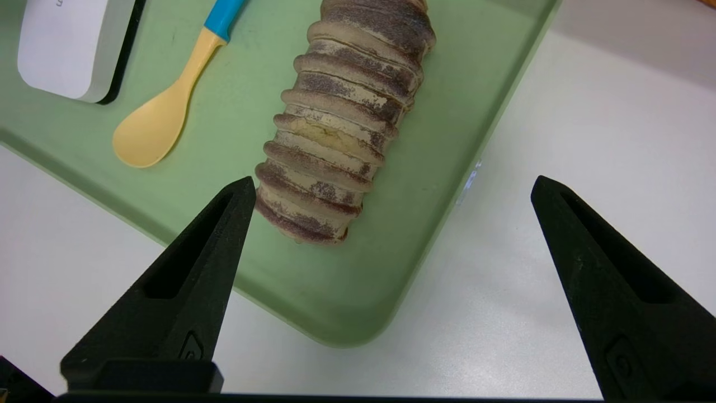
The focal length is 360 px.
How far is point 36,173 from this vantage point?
26.6 centimetres

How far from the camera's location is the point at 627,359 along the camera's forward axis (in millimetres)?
73

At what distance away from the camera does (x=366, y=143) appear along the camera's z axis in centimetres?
18.9

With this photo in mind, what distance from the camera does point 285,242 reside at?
0.755 feet

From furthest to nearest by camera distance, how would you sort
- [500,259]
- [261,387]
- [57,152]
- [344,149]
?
[57,152] > [261,387] > [500,259] > [344,149]

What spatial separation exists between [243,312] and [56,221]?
158mm

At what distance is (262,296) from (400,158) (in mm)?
123

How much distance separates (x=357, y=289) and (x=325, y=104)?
11.0 cm

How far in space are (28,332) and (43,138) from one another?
141mm

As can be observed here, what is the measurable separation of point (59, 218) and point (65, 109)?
79 mm

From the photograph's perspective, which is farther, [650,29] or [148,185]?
[148,185]

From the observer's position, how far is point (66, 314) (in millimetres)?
257

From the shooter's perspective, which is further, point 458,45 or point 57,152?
point 57,152

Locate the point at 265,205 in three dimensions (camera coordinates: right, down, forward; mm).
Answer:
(-52, 1, 197)

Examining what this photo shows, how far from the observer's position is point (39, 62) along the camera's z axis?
0.770 ft

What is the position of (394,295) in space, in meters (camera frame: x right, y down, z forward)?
(0.020, 0.055, 0.218)

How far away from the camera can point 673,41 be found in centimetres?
20.0

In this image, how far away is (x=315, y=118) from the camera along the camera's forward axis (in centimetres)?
18.6

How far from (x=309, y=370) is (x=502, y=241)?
0.141 meters

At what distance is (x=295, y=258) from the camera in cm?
22.8

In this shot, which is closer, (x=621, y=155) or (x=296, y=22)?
(x=621, y=155)

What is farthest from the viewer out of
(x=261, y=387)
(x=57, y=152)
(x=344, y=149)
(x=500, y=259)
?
(x=57, y=152)

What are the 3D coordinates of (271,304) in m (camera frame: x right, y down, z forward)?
(-0.057, 0.064, 0.230)
